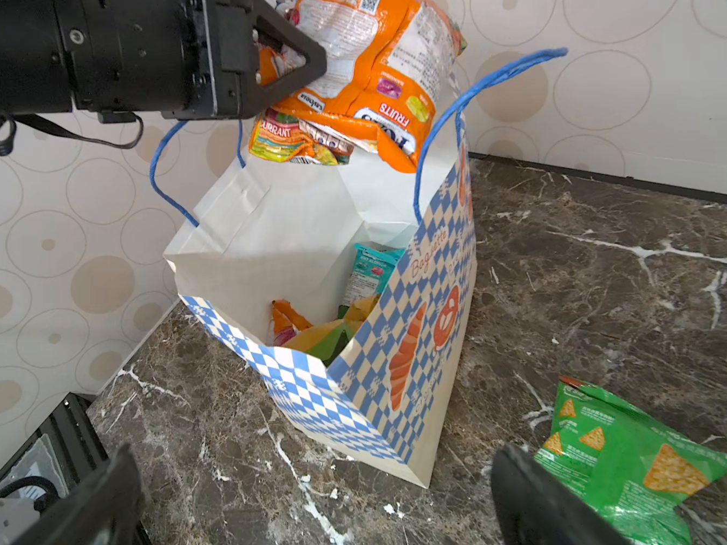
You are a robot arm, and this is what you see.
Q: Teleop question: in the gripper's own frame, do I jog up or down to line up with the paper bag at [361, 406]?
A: Down.
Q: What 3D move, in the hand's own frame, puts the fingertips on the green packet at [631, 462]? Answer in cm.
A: Right by 25.3cm, then down by 17.8cm, then forward by 12.7cm.
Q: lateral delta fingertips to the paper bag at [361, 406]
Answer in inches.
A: Right by 1.1in.
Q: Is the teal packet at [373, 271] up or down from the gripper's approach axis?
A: Down.
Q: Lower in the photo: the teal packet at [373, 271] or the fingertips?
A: The fingertips.
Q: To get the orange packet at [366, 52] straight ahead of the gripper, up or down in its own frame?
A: Up.
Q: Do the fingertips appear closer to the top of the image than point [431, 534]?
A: Yes.
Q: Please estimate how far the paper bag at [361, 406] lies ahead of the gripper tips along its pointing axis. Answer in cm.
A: 9.5cm.
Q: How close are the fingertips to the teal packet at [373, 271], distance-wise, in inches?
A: 16.1in.
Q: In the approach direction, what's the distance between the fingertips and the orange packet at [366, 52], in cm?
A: 20.7cm.
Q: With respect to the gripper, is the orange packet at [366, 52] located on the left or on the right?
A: Right.
